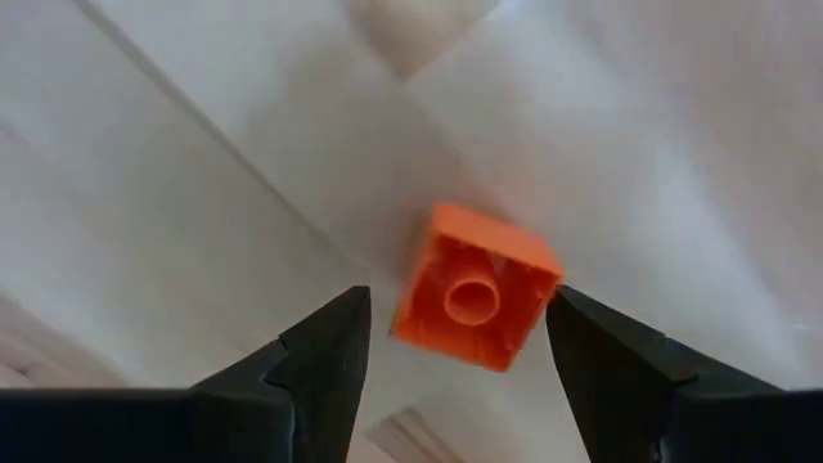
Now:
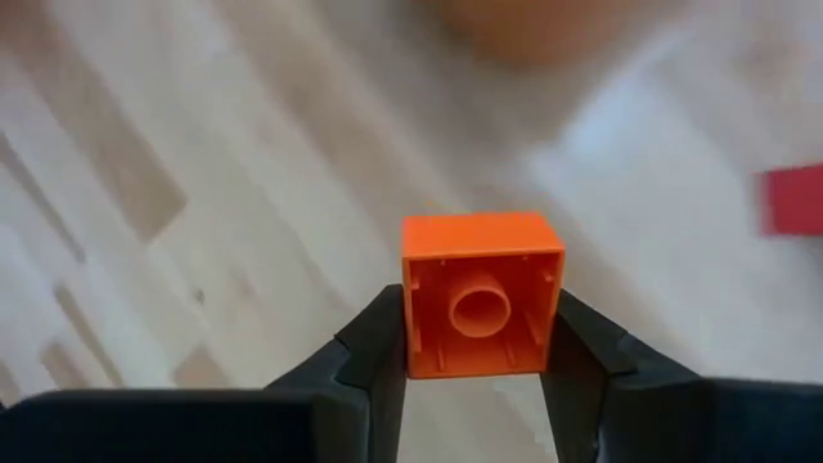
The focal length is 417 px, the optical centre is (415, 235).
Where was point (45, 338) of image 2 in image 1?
out of view
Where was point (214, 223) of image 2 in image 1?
out of view
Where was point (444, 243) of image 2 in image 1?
moved
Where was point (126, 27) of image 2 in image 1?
out of view
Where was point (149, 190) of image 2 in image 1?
out of view
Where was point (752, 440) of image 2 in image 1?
on the gripper
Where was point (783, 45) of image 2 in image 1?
out of view
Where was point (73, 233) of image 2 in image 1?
out of view
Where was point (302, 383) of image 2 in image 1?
on the gripper
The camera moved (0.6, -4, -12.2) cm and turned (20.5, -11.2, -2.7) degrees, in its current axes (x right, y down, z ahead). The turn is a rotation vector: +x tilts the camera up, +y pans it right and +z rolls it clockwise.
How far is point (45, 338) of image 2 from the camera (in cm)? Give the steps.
Same point in image 1: out of view, so can't triangulate
Depth ~ 29.7 cm
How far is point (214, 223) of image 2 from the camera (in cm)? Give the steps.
Same point in image 1: out of view, so can't triangulate
Depth ~ 25.7 cm
